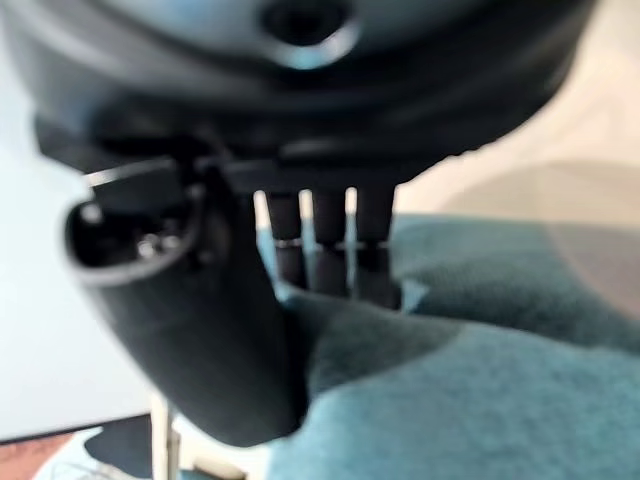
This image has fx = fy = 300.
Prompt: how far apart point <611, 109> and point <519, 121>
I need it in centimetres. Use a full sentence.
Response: The estimated distance from point <519, 121> to point <611, 109> is 31 cm.

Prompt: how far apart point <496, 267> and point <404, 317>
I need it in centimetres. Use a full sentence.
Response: The estimated distance from point <404, 317> to point <496, 267> is 7 cm.

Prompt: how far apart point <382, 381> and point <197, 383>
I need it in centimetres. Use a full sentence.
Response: The estimated distance from point <197, 383> to point <382, 381> is 4 cm.

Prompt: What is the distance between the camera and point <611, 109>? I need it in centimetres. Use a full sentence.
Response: From the viewpoint of this photo, point <611, 109> is 26 cm away.

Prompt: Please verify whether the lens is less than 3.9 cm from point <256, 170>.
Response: no

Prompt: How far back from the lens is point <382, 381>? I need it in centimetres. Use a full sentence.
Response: Judging by eye, point <382, 381> is 7 cm from the camera.

